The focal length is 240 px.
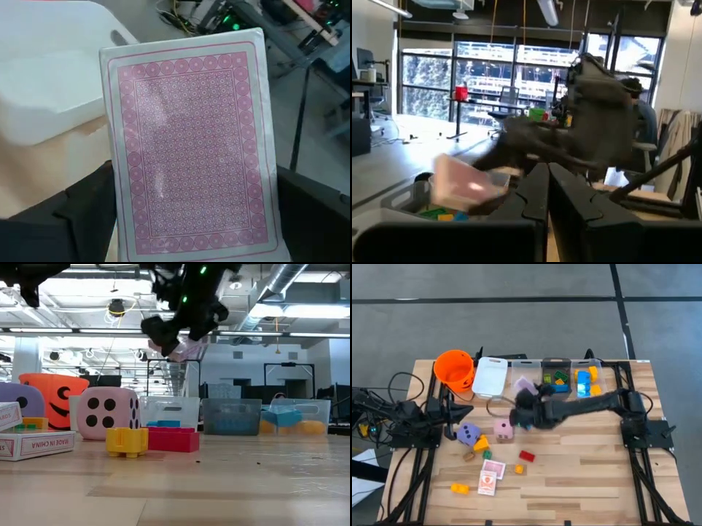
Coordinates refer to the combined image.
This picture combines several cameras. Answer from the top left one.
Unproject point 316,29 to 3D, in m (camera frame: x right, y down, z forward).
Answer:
(1.415, -1.020, 2.388)

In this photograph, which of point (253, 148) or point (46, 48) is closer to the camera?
point (253, 148)

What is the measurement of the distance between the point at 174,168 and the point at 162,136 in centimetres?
1.4

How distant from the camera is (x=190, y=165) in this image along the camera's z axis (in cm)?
9.3

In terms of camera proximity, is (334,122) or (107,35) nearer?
(107,35)

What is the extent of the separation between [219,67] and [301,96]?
391.7 centimetres

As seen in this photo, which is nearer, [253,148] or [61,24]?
[253,148]

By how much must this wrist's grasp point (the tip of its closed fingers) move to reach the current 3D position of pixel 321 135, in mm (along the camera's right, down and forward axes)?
(1870, 43, 2952)

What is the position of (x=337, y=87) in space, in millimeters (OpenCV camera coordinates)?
(3185, -865, 4675)

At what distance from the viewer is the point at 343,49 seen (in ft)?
14.394

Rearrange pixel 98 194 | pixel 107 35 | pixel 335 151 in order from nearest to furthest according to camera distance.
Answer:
pixel 98 194, pixel 107 35, pixel 335 151

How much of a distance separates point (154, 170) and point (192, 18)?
3.267 metres

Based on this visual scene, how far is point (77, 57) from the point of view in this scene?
1.222 feet

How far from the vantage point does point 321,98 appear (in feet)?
12.944

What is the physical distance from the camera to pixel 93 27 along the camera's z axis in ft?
1.158

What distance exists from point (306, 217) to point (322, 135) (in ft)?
11.643

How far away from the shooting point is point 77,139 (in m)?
0.299

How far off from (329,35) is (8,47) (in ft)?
9.332

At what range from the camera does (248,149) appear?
9.3cm

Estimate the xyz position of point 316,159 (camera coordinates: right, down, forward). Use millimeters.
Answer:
(1547, 316, 2611)

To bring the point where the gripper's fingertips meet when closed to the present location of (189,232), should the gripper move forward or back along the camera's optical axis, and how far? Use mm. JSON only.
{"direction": "back", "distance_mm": 18}

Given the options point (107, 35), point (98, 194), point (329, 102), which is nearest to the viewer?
point (98, 194)

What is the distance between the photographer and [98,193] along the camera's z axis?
0.077 m

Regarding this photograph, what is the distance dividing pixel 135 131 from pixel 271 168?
2.16 inches

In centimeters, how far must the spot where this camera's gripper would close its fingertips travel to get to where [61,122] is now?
20.0

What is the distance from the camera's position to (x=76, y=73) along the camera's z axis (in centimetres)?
35.6

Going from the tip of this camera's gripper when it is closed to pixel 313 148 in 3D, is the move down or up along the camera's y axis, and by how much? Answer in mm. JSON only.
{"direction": "down", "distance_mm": 187}
